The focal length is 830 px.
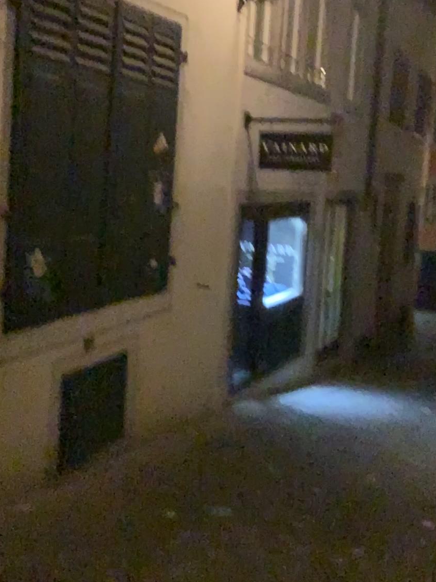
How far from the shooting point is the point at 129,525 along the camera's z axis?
13.4 ft

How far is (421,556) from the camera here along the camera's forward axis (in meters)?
4.31

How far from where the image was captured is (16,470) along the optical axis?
15.5 feet

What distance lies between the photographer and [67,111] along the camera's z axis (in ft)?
15.5

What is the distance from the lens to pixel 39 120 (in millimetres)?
4609

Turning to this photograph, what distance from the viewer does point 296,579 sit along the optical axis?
406 centimetres

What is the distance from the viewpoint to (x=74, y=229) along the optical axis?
16.1 feet

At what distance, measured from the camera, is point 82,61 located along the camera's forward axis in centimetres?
478

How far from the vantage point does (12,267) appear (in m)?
4.56
